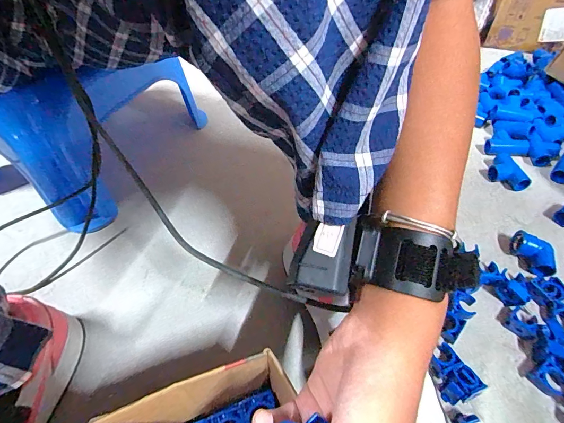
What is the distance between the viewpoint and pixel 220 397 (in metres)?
0.28

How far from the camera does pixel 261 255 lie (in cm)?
44.8

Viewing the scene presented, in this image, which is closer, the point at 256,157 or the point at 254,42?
the point at 254,42

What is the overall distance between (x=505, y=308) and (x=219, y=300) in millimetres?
336

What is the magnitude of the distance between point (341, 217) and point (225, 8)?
0.396 feet

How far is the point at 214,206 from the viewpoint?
51.1cm

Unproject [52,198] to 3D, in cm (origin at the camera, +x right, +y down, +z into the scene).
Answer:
(-29.1, -1.8, 45.1)

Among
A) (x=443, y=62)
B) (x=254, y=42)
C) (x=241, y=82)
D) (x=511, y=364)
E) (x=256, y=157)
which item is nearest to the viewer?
(x=254, y=42)

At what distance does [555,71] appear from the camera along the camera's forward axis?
653 millimetres

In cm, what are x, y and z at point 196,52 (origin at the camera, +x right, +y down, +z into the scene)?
(-4.5, -8.4, 17.9)

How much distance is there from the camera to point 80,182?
451mm

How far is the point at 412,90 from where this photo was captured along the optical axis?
0.20m

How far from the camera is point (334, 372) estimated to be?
20.1cm

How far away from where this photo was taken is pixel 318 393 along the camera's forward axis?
207 millimetres

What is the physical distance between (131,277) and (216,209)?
14.2 cm

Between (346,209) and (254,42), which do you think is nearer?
(254,42)

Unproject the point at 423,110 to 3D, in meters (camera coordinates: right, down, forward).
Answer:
(0.086, -0.062, 0.201)

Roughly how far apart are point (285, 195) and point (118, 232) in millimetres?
236

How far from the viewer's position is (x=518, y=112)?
0.60 m

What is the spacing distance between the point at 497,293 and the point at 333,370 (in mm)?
300

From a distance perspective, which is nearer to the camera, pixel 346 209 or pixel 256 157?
pixel 346 209

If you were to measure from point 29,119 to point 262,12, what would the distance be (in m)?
0.38

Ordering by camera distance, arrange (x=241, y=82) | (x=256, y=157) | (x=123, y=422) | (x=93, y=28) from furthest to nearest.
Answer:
1. (x=256, y=157)
2. (x=93, y=28)
3. (x=123, y=422)
4. (x=241, y=82)
